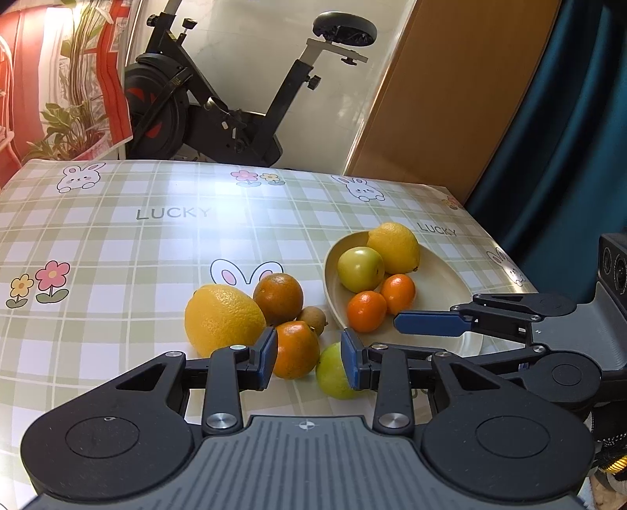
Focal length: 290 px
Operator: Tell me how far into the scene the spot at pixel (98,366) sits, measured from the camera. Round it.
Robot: Approx. 17 cm.
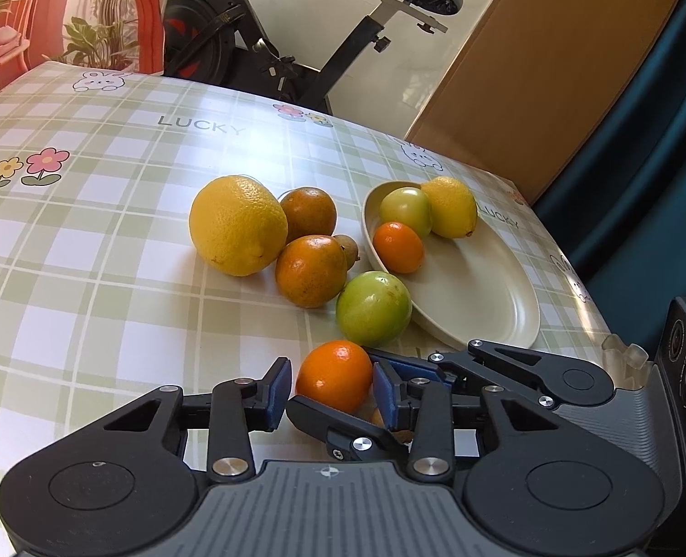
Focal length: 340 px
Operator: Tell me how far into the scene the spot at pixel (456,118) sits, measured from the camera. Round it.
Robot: Approx. 61 cm.
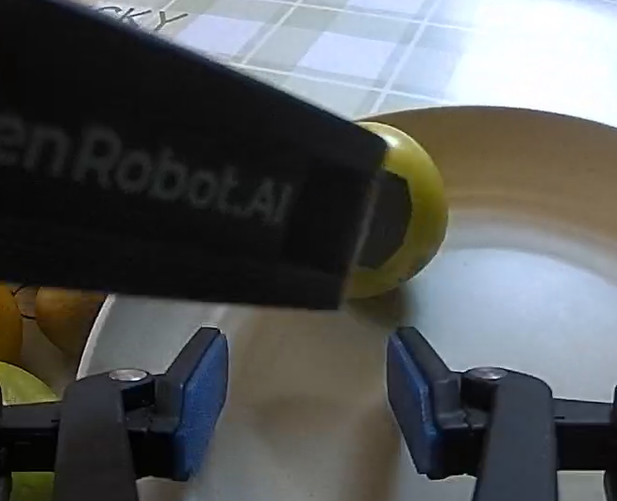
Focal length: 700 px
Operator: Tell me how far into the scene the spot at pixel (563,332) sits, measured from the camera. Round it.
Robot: Approx. 18 cm.
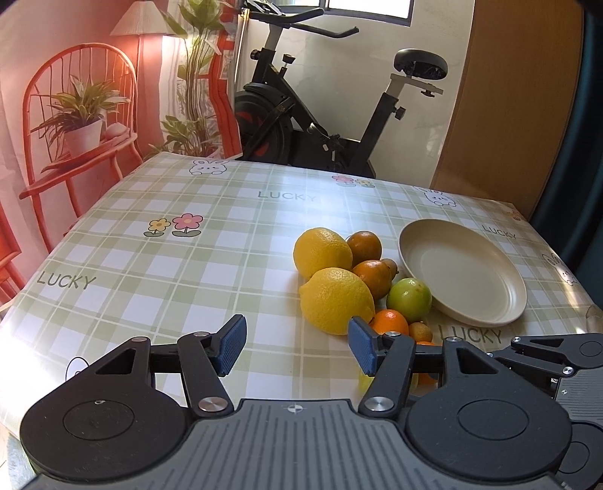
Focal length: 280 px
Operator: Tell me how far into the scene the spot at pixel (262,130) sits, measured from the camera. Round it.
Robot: Approx. 117 cm.
